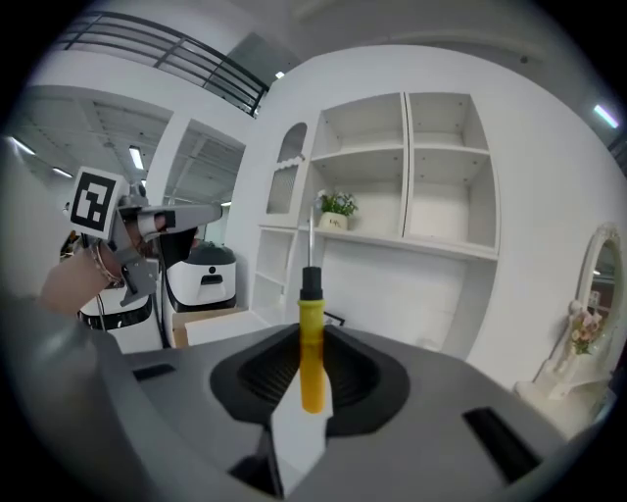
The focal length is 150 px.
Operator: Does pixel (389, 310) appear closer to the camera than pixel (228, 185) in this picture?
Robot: Yes
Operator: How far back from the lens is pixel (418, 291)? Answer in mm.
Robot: 547
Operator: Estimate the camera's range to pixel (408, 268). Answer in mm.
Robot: 581
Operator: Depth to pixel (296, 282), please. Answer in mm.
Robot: 658
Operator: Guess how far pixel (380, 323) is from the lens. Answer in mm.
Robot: 623
